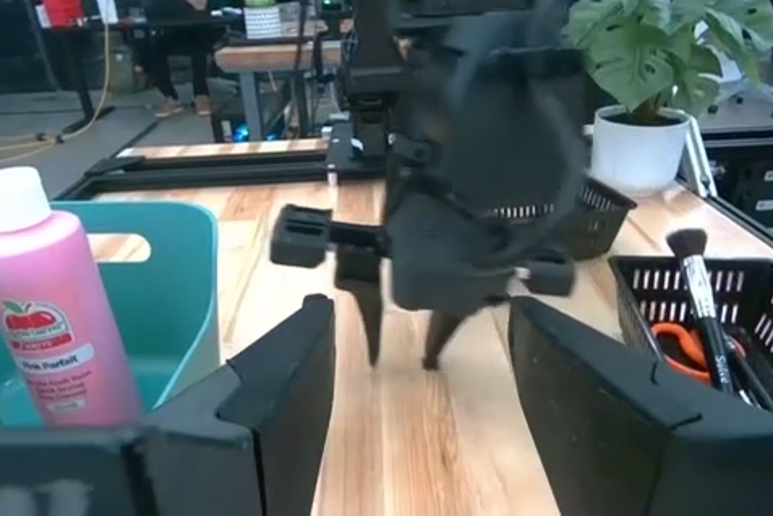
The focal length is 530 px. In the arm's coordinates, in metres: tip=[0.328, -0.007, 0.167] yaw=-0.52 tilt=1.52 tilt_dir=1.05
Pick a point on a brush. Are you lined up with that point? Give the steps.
Brush: pixel (692, 263)
Spot straight below the gripper: below the picture
Offset right in the picture ≈ 0.191 m
Offset up in the picture ≈ 0.219 m
Picture right, in the arm's axes = (cos(yaw), sin(yaw)) = (cos(-0.52), sin(-0.52)) = (0.868, -0.497)
Picture up, in the arm's axes = (-sin(yaw), cos(yaw)) = (0.497, 0.868)
Move = offset right × picture right + offset up × picture up = 0.191 × (0.868, -0.497) + 0.219 × (0.497, 0.868) = (0.275, 0.095) m
Goal = tip + move = (0.328, -0.007) + (0.275, 0.095) = (0.603, 0.088) m
Distance to move = √(0.275² + 0.095²) = 0.291 m
Lined up (within 0.02 m)? 0.291 ≥ 0.02, so no
